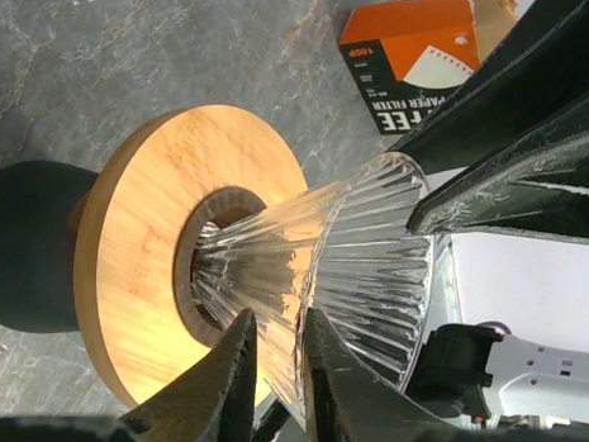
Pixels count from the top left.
real distance the surface at (284, 28) to the orange-and-black filter packet located at (421, 51): 13 cm
less depth (the surface at (324, 112) vs the surface at (212, 422)): the surface at (212, 422)
the orange-and-black filter packet located at (421, 51) depth (from camera): 51 cm
